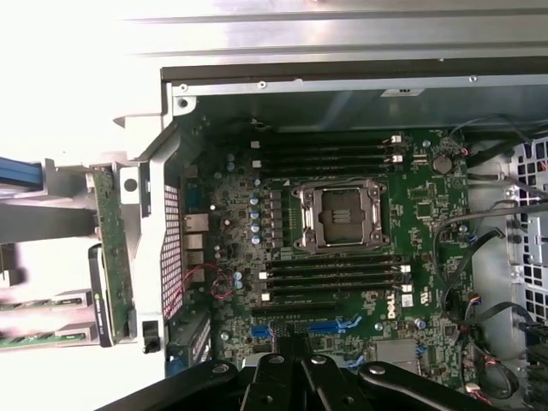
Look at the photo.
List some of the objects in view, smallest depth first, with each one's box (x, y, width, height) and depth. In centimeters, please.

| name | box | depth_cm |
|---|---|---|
| blue plastic part | [0, 158, 43, 30] | 29.7 |
| black cable | [432, 204, 116, 79] | 31.0 |
| black cable | [460, 301, 76, 25] | 34.1 |
| black cable | [468, 173, 80, 27] | 34.3 |
| blue plastic part | [337, 315, 25, 14] | 34.6 |
| black cable | [441, 229, 64, 87] | 34.8 |
| blue plastic part | [185, 185, 16, 26] | 35.0 |
| blue plastic part | [250, 325, 21, 13] | 35.1 |
| blue plastic part | [308, 320, 38, 14] | 35.2 |
| green computer motherboard | [182, 130, 286, 258] | 35.9 |

